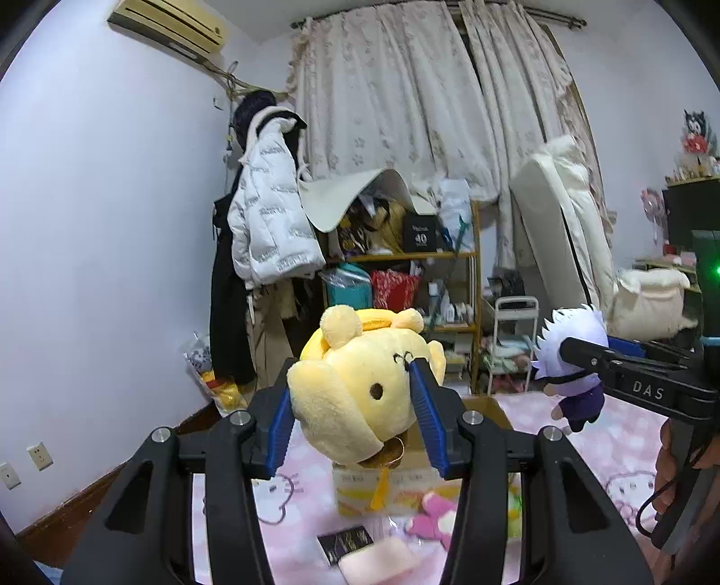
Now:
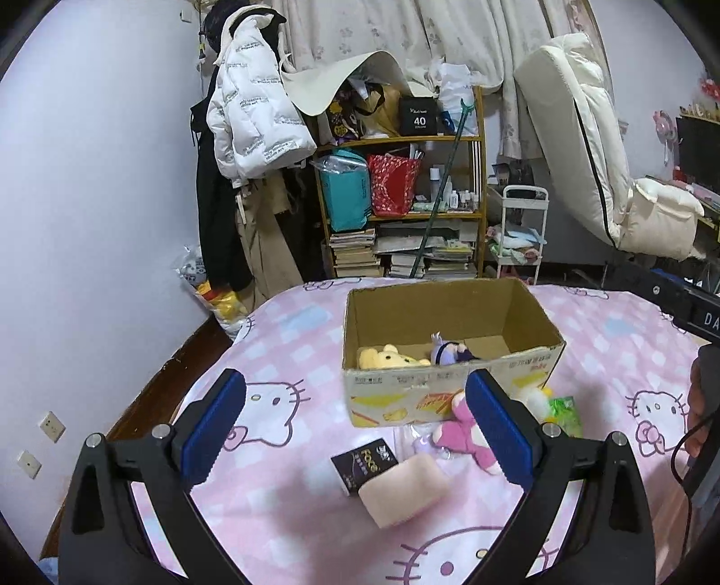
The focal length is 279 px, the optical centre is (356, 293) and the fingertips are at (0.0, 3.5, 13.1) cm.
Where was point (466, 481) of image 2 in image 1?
[434, 561]
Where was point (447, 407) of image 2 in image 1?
[418, 504]
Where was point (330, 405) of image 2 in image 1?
[320, 496]
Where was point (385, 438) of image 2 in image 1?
[366, 525]
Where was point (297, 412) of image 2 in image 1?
[290, 499]
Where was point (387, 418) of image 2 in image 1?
[367, 508]
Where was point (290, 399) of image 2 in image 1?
[285, 488]
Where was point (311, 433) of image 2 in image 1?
[301, 516]
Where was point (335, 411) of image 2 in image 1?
[323, 501]
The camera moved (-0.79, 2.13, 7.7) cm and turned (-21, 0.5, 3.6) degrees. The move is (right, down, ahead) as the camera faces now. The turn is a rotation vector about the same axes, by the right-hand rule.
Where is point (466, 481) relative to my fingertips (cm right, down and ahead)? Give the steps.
In image 1: (434, 561)
Lens distortion: too large to triangulate
Estimated depth: about 22.7 cm
Right of the camera: about 11.6 cm
Down from the camera: about 19.9 cm
Offset = (right, down, depth) - fingertips = (11.6, 19.9, 22.7) - (0.0, 3.5, 13.1) = (11.6, 16.4, 9.6) cm
Is that point where the fingertips would close? no
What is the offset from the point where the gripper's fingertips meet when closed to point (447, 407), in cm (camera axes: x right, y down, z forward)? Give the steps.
In image 1: (418, 504)
Lens distortion: too large to triangulate
Estimated depth: about 28.1 cm
Right of the camera: about 10.2 cm
Down from the camera: about 12.8 cm
Offset = (right, down, depth) - fingertips = (10.2, 12.8, 28.1) - (0.0, 3.5, 13.1) = (10.2, 9.3, 15.0) cm
Is that point where the fingertips would close? no
